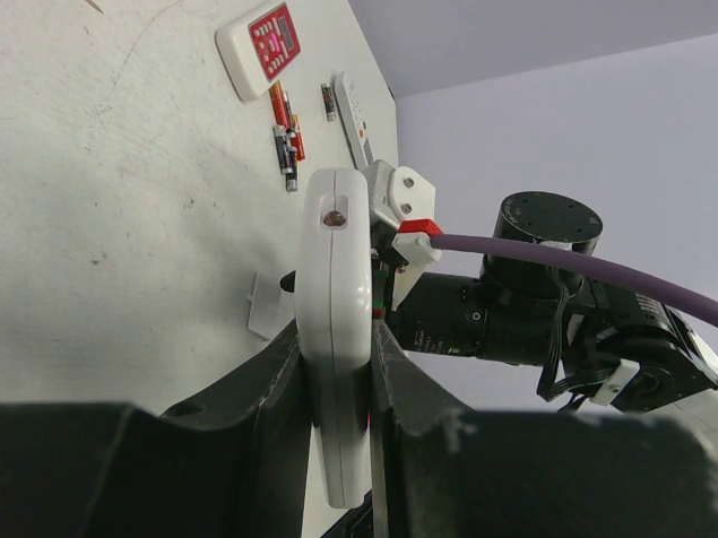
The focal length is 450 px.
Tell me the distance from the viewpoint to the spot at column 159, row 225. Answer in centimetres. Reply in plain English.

Estimated at 25.5 cm.

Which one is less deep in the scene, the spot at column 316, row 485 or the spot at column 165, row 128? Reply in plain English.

Going with the spot at column 165, row 128.

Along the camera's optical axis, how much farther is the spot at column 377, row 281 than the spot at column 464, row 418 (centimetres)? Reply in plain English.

It's 23.3 cm farther away.

